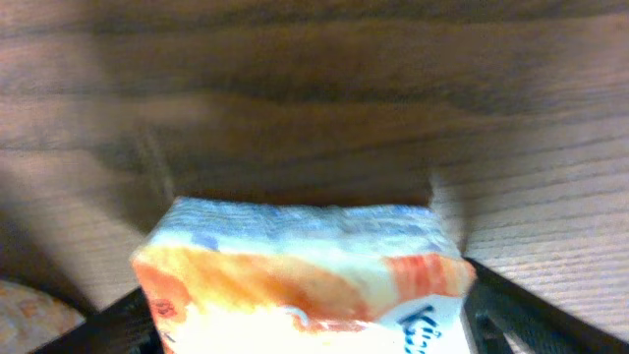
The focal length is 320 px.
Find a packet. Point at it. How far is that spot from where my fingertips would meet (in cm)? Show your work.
Where the fingertips would meet: pixel (310, 292), depth ≈ 9.5 cm
Packet: pixel (269, 279), depth ≈ 6.4 cm
Ahead = object depth - fingertip depth = 6.4 - 9.5 = -3.1 cm
Right of the fingertips ≈ -0.8 cm
Down from the fingertips ≈ -1.4 cm
Total distance = sqrt(ahead^2 + right^2 + down^2) = sqrt((-3.1)^2 + (-0.8)^2 + (-1.4)^2) = 3.5 cm
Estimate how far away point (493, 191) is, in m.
0.087
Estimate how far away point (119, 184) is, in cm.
9.0
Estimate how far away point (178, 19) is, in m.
0.069
